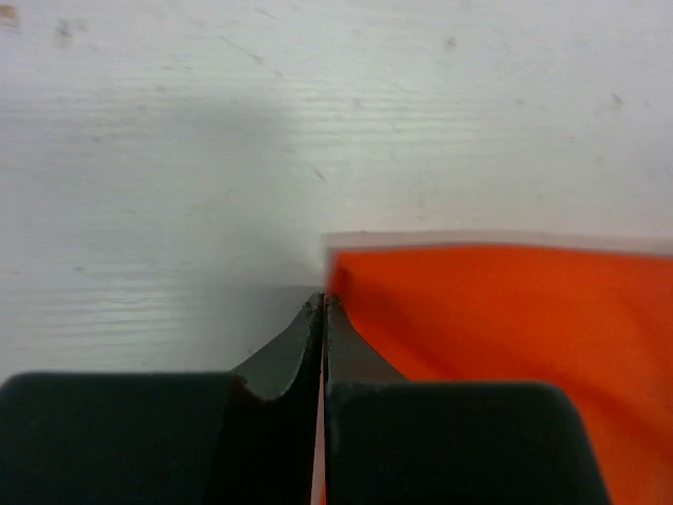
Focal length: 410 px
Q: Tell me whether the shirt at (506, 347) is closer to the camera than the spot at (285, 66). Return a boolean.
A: false
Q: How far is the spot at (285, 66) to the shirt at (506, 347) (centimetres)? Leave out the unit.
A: 13.7
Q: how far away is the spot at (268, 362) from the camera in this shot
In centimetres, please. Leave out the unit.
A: 9.0
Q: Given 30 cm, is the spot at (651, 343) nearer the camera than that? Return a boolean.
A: true
